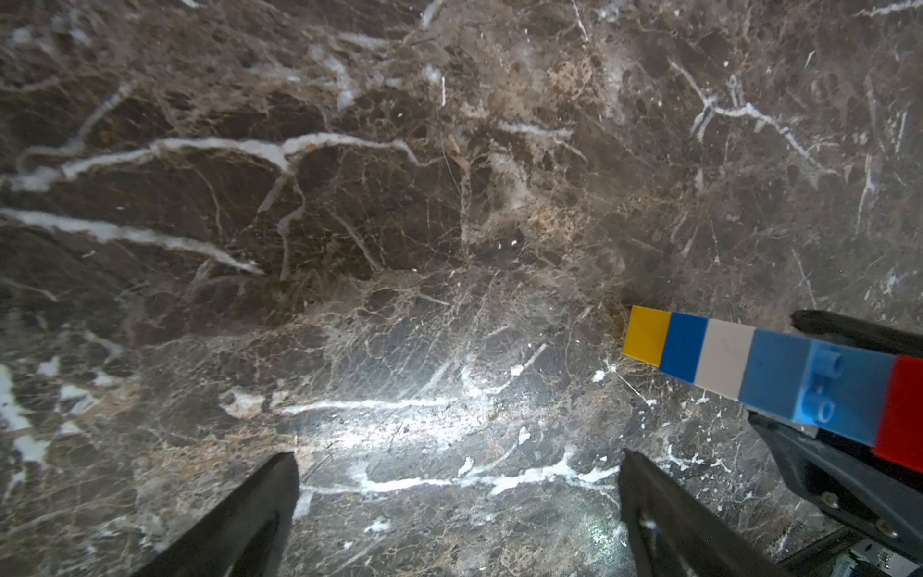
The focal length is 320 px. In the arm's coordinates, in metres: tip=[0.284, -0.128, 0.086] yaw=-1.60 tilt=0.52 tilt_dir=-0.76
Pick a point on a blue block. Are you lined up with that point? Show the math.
Blue block: pixel (687, 327)
Where the gripper would land: (404, 381)
Gap right in the image ≈ 0.140 m
Gap up in the image ≈ 0.024 m
Image right, in the arm's axes = (cos(yaw), sin(yaw)) = (cos(-1.60), sin(-1.60)) = (-0.029, -1.000)
Image up, in the arm's axes = (-sin(yaw), cos(yaw)) = (1.000, -0.029)
Move = gap right × image right + gap up × image up = 0.140 × (-0.029, -1.000) + 0.024 × (1.000, -0.029) = (0.020, -0.141) m
Target = tip + move = (0.284, -0.128) + (0.020, -0.141) = (0.304, -0.269) m
Distance to move = √(0.020² + (-0.141)²) = 0.142 m
Lined up (within 0.02 m)? 0.142 ≥ 0.02, so no
